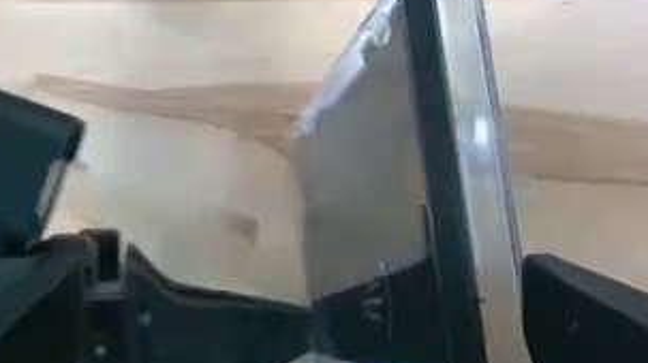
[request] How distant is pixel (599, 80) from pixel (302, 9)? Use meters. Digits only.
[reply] 0.115
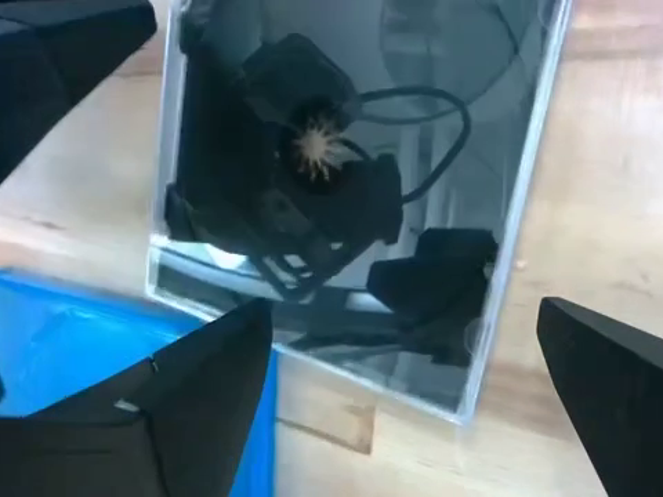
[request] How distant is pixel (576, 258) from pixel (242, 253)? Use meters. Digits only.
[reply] 0.108
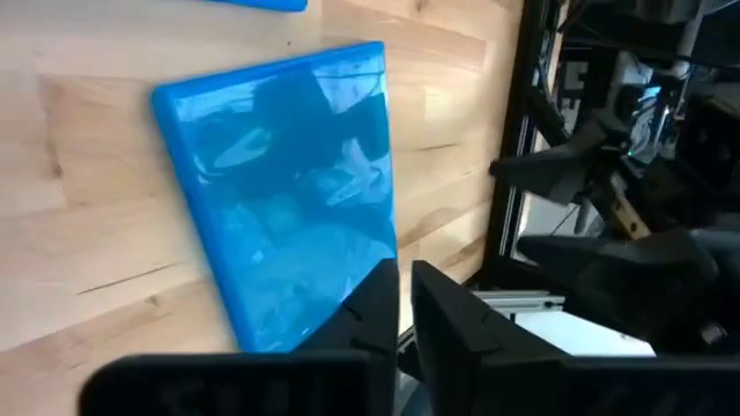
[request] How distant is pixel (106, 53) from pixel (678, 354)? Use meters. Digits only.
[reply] 0.280
